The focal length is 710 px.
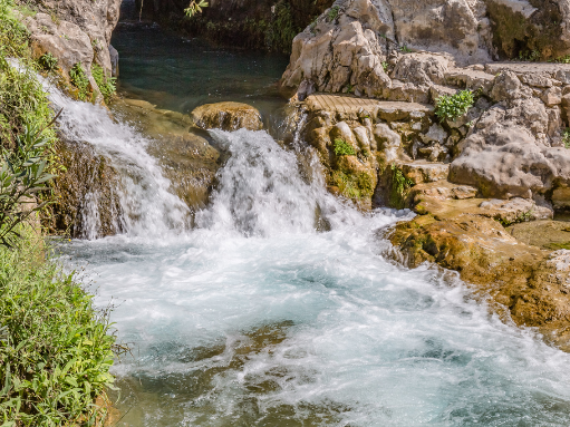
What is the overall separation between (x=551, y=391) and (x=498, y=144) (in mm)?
4913

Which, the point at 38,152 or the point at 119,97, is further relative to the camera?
the point at 119,97

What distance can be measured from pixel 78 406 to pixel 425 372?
9.52 feet

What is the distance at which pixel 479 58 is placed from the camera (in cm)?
1164

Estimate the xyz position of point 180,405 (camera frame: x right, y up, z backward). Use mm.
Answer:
(-799, -1460, -5399)

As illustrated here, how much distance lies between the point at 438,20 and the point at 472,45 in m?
0.69

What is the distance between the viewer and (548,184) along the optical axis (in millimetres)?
9637

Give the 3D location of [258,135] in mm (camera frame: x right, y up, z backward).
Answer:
(-395, 1150, -10428)

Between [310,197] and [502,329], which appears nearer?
[502,329]

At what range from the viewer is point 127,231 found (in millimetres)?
9067

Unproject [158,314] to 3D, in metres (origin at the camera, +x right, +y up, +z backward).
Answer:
(-1.23, -0.99, -6.92)

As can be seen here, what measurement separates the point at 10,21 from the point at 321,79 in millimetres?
4896

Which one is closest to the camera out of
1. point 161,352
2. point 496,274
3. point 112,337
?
point 112,337

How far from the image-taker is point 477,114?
34.1 ft

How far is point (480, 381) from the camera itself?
19.2 ft

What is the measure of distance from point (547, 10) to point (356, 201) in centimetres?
461

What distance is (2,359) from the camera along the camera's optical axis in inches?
178

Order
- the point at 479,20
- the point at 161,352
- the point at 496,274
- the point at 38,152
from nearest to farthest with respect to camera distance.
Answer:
the point at 38,152
the point at 161,352
the point at 496,274
the point at 479,20

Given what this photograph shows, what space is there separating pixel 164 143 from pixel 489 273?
491cm

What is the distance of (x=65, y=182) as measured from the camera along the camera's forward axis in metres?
8.91

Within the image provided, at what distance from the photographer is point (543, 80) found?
33.9ft

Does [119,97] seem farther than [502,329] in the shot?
Yes

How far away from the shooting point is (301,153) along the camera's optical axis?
33.6 ft
